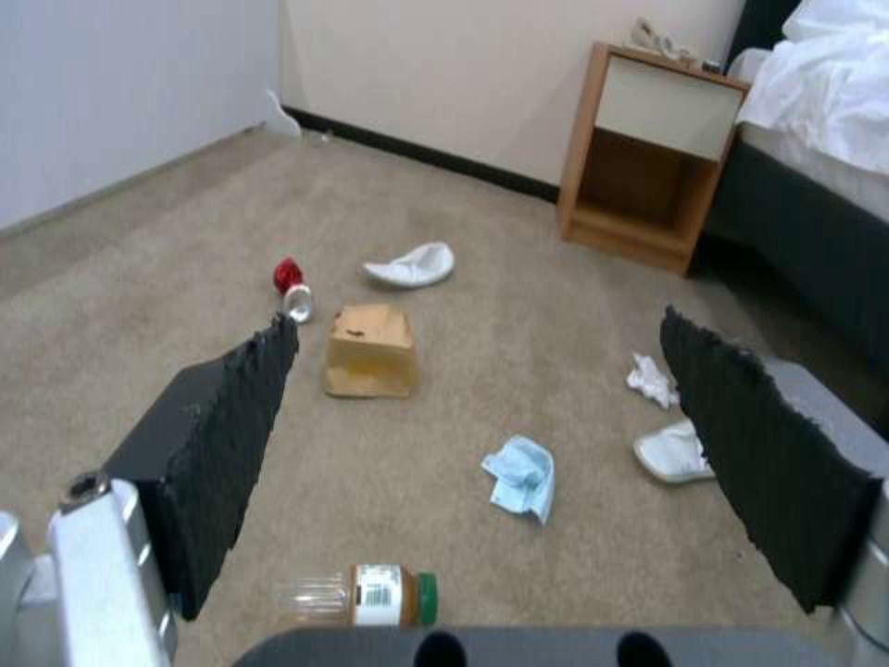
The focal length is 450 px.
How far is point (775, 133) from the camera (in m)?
1.07
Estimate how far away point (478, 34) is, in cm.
155.2
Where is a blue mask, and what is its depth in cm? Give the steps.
Position in the image: (521, 474)
Opposite edges: (481, 462), (555, 487)
Size in the image = √((555 - 481)² + (487 - 462)²) = 78 px
True size ≈ 11.0 cm
Distance = focal length · true size / size in the image = 450 · 11.0 / 78 = 63.5 cm
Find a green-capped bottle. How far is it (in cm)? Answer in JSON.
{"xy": [371, 596], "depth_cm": 45.3}
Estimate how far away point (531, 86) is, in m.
1.58
